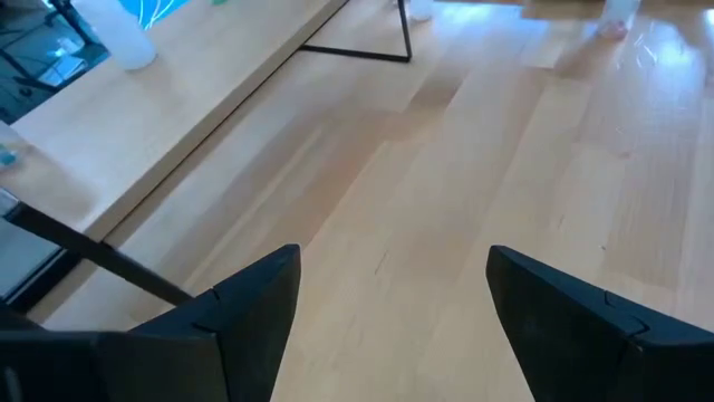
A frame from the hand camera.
The forward offset of the bottle at [115, 26] from the gripper's fingertips along the approach axis is 233 millimeters.
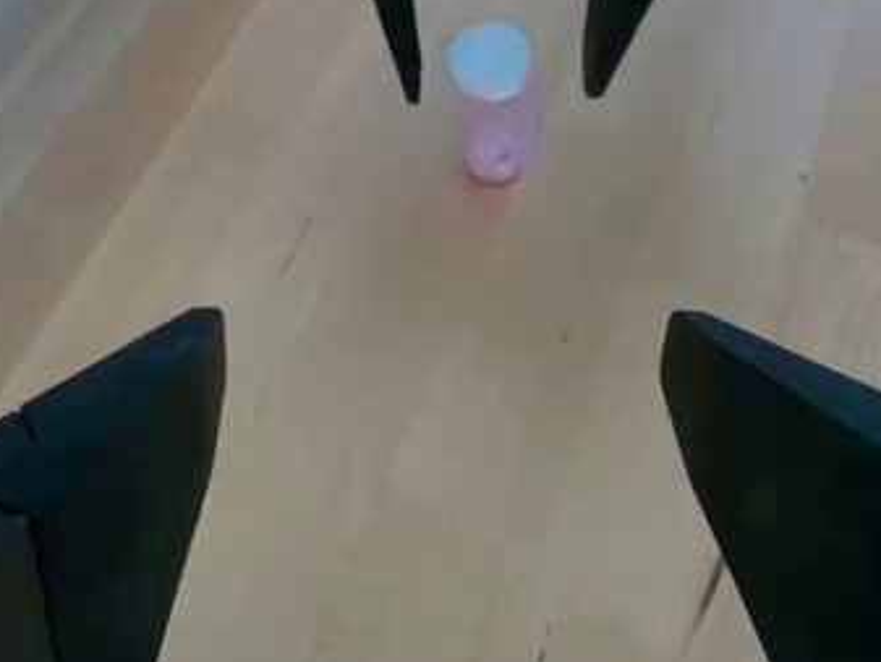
The forward offset of the pink bottle at [490, 48] from the gripper's fingertips along the approach axis is 175 millimeters.
